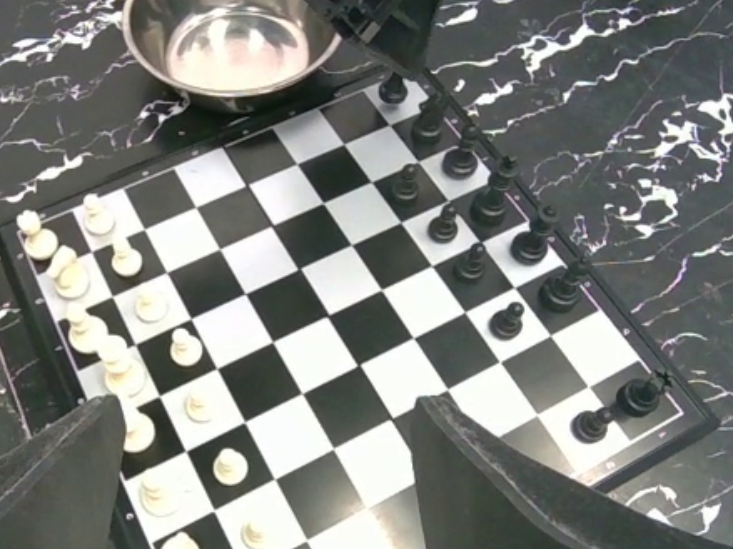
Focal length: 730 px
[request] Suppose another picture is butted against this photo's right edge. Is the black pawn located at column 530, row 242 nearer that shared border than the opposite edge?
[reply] yes
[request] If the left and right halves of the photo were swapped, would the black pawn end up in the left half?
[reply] yes
